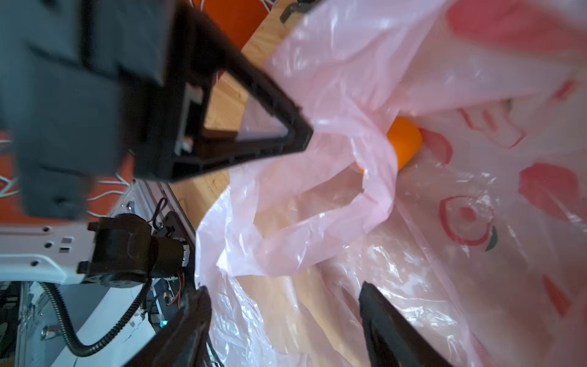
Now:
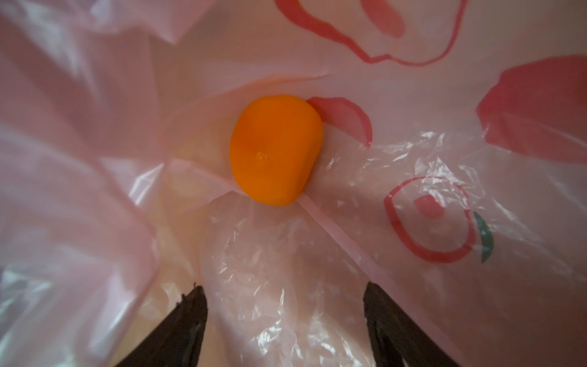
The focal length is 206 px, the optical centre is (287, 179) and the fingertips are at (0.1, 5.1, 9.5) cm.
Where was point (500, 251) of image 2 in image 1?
[498, 248]
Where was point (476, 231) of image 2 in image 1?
[489, 235]
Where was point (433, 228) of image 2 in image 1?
[464, 225]
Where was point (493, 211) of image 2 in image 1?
[504, 228]
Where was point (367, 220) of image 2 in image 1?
[422, 209]
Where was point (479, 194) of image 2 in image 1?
[500, 217]
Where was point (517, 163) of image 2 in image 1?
[528, 208]
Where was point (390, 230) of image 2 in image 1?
[437, 218]
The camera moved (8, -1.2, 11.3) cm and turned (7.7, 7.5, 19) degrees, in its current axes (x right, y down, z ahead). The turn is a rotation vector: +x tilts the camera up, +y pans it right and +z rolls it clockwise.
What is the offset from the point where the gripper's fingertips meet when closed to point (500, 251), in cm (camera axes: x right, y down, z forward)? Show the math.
In image 1: (498, 248)
Lens distortion: small, but non-square pixels can throw off triangulation
Estimated depth ~ 11.4 cm
Right of the camera ~ 11.8 cm
Down from the camera ~ 3.7 cm
From the fingertips = (right, down, depth) - fingertips = (11.8, 3.7, 11.4) - (0.1, 5.1, 9.5) = (11.7, -1.4, 1.9) cm
Is that point where the fingertips would close? no
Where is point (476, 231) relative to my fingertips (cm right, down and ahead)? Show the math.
In image 1: (489, 235)
Lens distortion: small, but non-square pixels can throw off triangulation
Estimated depth ~ 12.0 cm
Right of the camera ~ 11.1 cm
Down from the camera ~ 2.8 cm
From the fingertips = (right, down, depth) - fingertips = (11.1, 2.8, 12.0) - (0.1, 5.1, 9.5) = (11.0, -2.3, 2.5) cm
Is that point where the fingertips would close? no
